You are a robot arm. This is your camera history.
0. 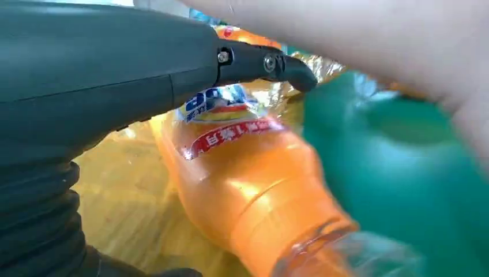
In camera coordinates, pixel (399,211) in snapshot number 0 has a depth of 5.9 inches.
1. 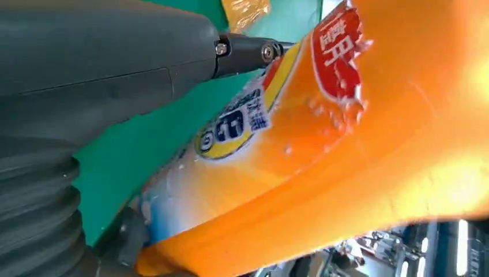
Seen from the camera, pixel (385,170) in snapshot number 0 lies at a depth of 7.1 inches.
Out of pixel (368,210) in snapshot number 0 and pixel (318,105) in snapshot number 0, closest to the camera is pixel (368,210) in snapshot number 0.
